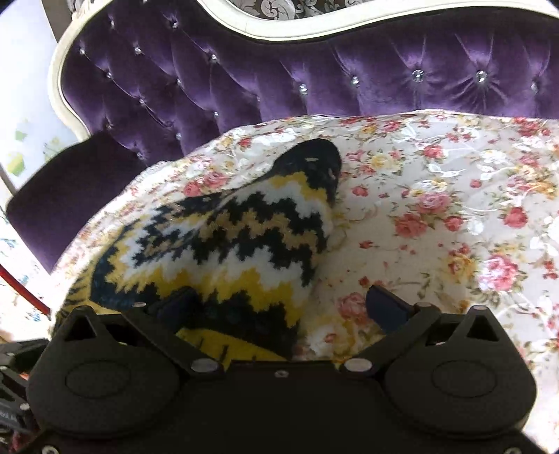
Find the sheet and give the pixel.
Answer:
(454, 210)

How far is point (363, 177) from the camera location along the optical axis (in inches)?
9.05

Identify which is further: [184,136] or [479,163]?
[184,136]

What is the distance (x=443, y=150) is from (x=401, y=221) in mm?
111

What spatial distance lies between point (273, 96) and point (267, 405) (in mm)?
469

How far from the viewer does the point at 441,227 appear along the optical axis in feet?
0.523

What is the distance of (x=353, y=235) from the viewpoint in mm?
184

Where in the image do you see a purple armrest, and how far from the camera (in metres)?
(70,189), 0.430 metres

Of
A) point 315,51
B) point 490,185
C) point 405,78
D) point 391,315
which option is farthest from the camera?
point 315,51

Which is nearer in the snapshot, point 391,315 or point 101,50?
point 391,315

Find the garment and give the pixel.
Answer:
[245,241]

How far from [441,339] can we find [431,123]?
26.0 cm

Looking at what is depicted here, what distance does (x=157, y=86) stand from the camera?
1.501ft

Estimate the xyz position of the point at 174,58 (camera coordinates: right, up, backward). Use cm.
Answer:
(-22.2, 35.1, -41.9)

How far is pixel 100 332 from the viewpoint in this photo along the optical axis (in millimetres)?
62

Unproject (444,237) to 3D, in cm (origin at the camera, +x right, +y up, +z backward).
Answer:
(11.0, -0.6, -15.3)

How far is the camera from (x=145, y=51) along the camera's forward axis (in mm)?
404

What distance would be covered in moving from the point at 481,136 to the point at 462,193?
11.1 cm

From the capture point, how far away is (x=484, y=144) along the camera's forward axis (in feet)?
0.669

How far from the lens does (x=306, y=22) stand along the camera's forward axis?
1.108 ft
